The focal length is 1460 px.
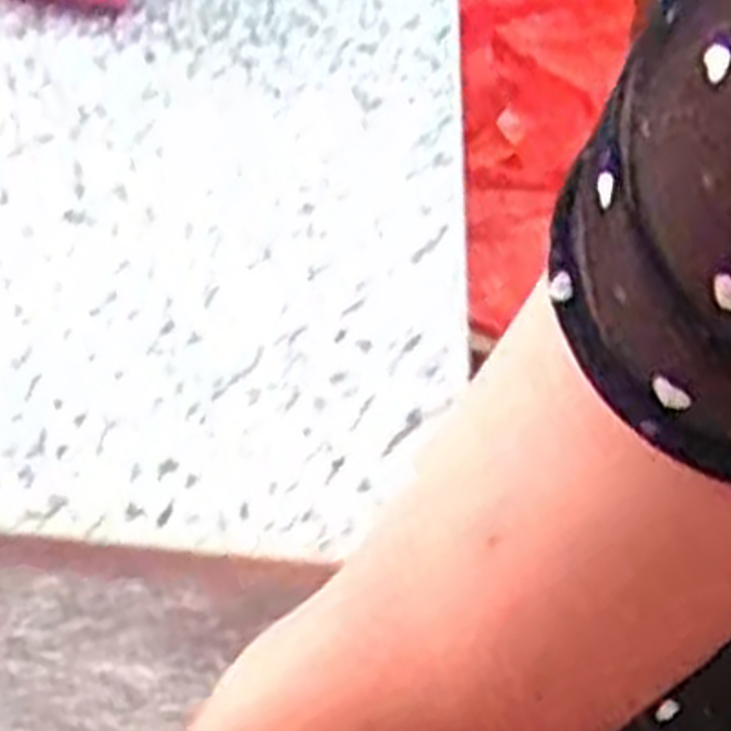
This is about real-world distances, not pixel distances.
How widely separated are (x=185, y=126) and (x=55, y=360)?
14.1 centimetres

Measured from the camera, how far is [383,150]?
556 mm

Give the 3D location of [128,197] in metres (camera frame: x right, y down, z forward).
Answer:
(-0.084, -0.060, 0.519)

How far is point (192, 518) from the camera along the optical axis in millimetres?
405

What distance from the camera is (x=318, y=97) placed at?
22.90 inches

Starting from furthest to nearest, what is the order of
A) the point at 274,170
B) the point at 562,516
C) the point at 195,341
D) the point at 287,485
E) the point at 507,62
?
the point at 507,62 → the point at 274,170 → the point at 195,341 → the point at 287,485 → the point at 562,516

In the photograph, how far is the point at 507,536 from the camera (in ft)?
0.996

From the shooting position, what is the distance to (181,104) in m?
0.572

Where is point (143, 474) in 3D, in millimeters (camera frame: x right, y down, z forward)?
(-64, 31, 415)

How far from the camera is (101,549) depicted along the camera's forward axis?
40.2cm

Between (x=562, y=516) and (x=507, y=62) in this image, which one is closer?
(x=562, y=516)

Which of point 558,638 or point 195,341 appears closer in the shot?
point 558,638

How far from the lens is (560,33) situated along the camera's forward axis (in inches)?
45.49

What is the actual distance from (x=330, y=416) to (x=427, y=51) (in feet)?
0.742

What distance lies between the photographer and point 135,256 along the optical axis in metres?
0.496

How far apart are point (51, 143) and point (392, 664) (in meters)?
0.284

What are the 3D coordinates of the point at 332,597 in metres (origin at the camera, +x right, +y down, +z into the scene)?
(-0.008, 0.056, 0.354)

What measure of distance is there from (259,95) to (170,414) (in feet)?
0.616

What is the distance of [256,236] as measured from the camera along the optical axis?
510mm

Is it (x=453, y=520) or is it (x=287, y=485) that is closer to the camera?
(x=453, y=520)

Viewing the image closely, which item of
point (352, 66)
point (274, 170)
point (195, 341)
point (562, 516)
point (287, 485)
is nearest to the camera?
point (562, 516)

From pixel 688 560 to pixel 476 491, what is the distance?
0.150ft

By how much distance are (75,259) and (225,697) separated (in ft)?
0.610
